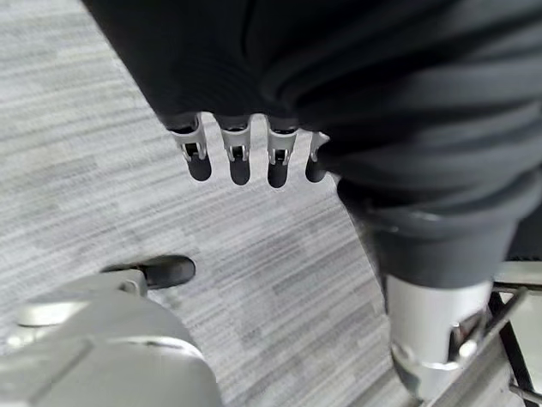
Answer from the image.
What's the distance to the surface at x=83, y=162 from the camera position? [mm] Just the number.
581
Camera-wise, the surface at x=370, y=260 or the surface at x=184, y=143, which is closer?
surface at x=184, y=143
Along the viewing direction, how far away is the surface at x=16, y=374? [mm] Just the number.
110
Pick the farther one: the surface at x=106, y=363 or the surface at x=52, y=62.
surface at x=52, y=62
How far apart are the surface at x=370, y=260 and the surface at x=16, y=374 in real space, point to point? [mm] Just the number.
800
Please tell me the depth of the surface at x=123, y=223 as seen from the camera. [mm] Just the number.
585
